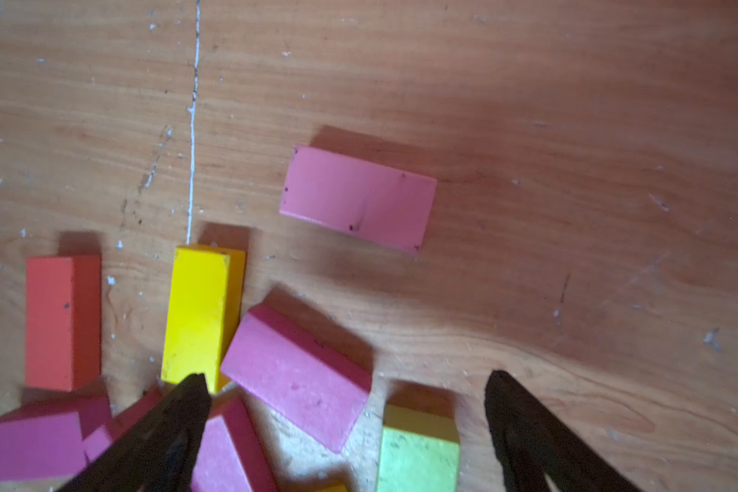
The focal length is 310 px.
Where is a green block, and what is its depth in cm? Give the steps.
Location: (417, 449)
Edges: (379, 448), (459, 456)
Size in the image = √((459 − 379)² + (456 − 448)²) = 80 px
True size ≈ 3.0 cm
Distance = focal length × true size / size in the image = 310 × 3.0 / 80 = 11.6 cm
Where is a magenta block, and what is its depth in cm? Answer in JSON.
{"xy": [294, 374], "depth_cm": 12.6}
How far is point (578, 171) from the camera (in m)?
0.124
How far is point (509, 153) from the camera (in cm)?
12.9
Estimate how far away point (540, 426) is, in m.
0.072
